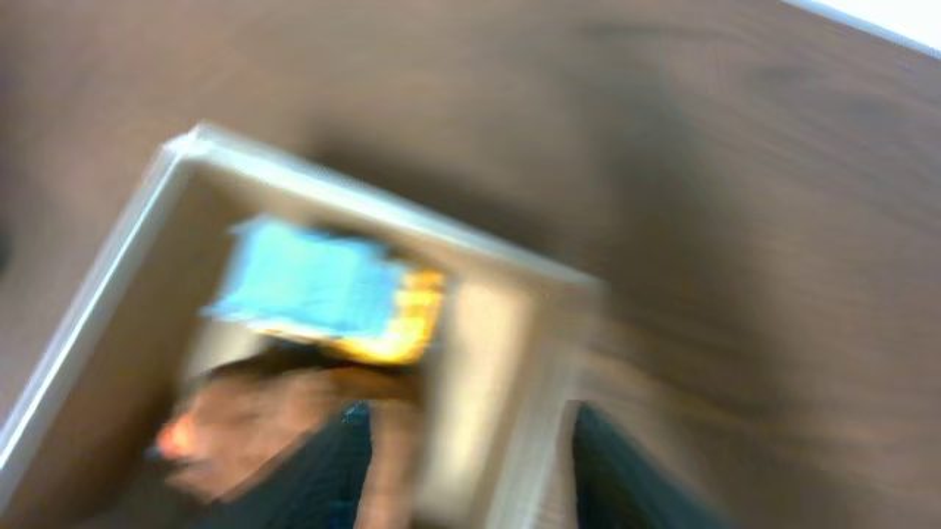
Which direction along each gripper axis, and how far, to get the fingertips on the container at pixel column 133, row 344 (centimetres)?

Shift 15.6 centimeters to the left, 5.5 centimeters down and 11.1 centimeters forward.

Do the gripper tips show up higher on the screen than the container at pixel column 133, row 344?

No.

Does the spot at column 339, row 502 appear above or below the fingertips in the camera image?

The spot at column 339, row 502 appears below the fingertips in the camera image.

